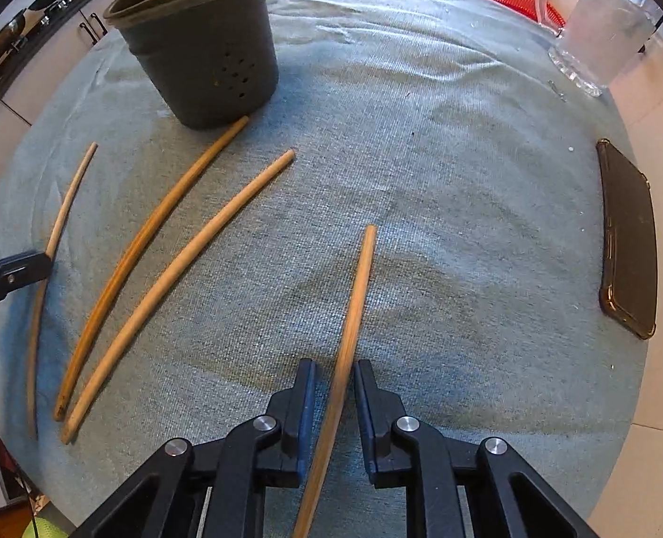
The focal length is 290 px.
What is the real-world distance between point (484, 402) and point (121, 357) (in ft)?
0.638

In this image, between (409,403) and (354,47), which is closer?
(409,403)

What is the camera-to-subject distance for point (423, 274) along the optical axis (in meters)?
0.132

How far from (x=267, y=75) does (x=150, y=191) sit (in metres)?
0.097

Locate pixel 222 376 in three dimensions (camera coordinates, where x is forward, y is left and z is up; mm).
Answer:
(123, 52, -50)

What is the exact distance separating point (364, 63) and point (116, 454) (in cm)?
30.0

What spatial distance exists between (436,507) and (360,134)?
0.545ft

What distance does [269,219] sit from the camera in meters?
0.140

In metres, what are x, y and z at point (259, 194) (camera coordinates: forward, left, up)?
(0.143, 0.037, 0.039)

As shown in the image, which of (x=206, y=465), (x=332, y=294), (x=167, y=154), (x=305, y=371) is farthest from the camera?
(x=167, y=154)

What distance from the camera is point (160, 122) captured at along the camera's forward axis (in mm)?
159

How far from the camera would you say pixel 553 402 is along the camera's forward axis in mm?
115

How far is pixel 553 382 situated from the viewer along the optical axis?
11.8 cm

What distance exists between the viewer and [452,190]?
0.468 feet

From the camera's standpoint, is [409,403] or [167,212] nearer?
[409,403]

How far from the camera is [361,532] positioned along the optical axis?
4.00 inches

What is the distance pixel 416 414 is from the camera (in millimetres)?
118

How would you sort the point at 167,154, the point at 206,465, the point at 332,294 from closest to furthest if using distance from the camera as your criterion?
the point at 206,465
the point at 332,294
the point at 167,154

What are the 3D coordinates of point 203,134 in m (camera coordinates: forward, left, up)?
(0.154, 0.079, 0.086)

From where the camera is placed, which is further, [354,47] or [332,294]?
[354,47]

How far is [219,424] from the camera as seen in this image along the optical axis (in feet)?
0.384

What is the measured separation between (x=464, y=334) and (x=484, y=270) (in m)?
0.035

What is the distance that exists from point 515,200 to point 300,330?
0.461 ft
